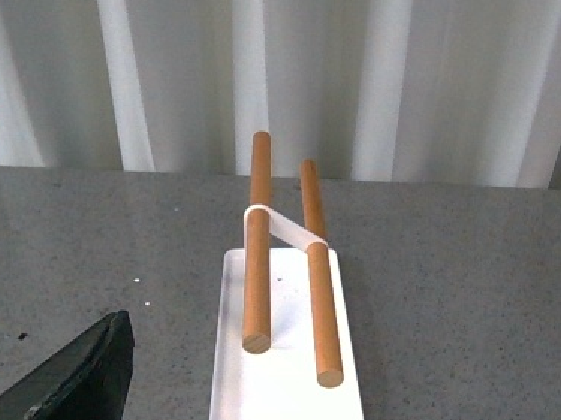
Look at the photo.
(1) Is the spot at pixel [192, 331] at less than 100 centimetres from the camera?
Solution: Yes
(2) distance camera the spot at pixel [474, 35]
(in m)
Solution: 0.652 metres
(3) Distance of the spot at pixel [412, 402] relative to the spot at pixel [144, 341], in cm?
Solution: 21.8 centimetres
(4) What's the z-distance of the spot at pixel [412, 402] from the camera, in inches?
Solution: 17.3 inches
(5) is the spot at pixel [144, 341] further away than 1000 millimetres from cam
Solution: No
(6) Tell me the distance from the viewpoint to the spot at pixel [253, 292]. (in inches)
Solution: 13.0 inches
